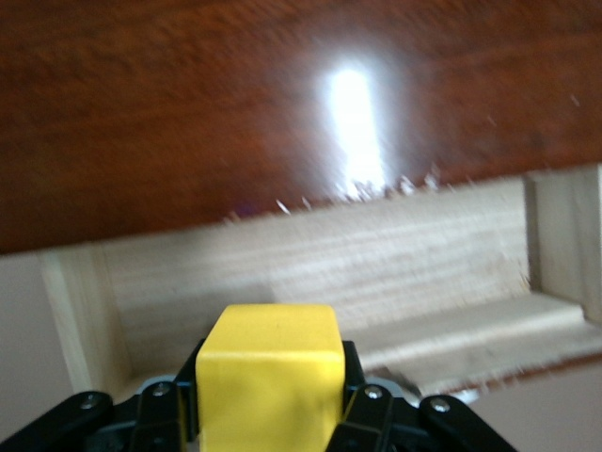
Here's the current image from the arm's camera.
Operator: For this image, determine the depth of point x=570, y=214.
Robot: 24 centimeters.
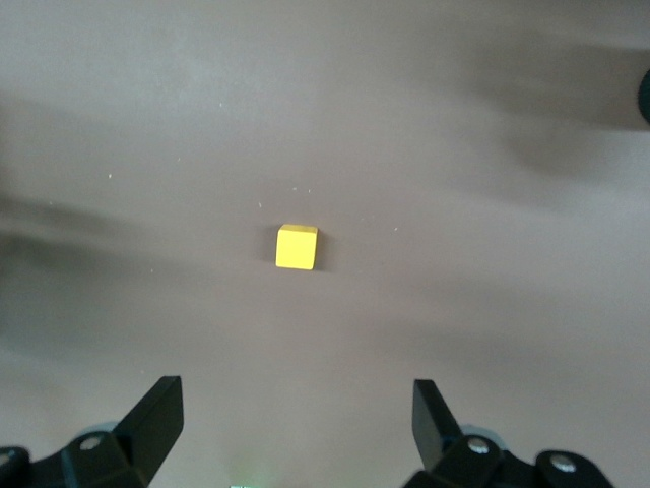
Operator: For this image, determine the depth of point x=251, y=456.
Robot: 65 centimeters.
